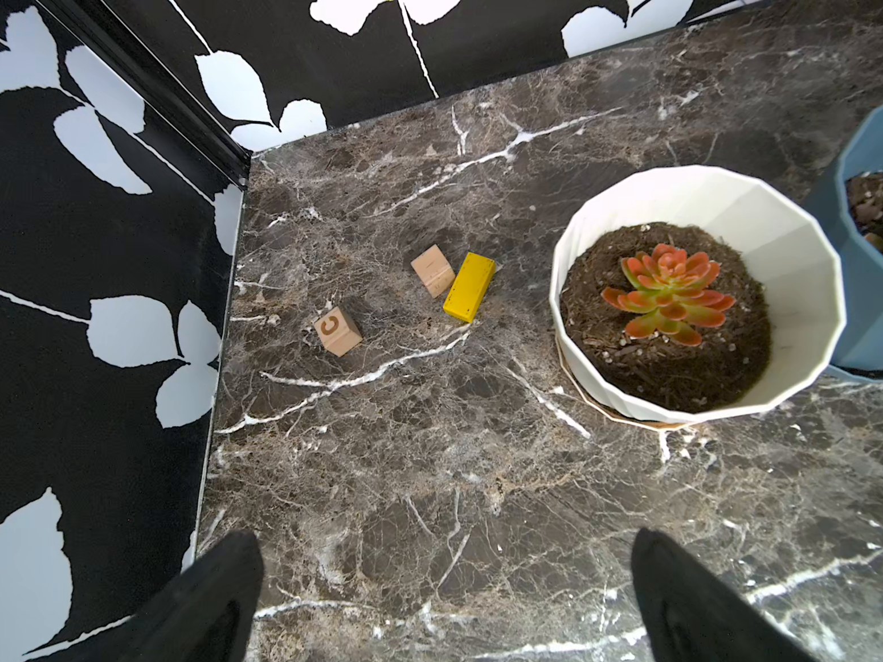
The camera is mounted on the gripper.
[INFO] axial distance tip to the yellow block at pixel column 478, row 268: 284 mm
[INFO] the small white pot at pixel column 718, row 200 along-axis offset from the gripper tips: 175 mm
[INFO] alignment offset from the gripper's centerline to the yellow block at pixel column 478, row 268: 32 mm to the right, then 26 mm down
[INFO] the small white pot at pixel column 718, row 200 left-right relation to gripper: right
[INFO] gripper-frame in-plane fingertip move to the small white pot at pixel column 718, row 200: 164 mm to the right, then 50 mm up
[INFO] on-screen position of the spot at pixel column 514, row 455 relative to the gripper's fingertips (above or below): above
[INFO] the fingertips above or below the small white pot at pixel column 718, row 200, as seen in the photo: below
